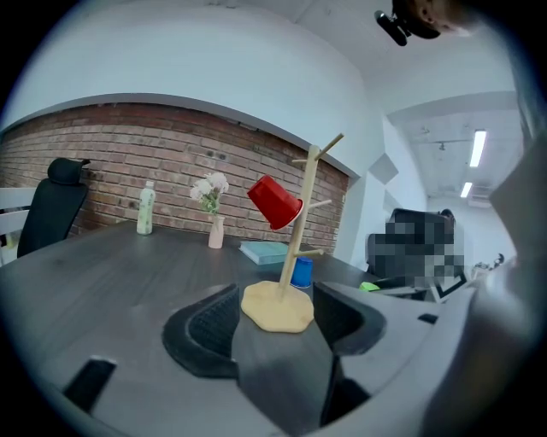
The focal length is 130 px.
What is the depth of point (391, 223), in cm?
56.6
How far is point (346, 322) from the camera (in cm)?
6.3
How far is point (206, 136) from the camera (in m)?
0.608
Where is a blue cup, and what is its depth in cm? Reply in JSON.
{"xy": [301, 280], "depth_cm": 34.2}
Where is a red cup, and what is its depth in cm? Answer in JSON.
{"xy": [278, 205], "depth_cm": 19.3}
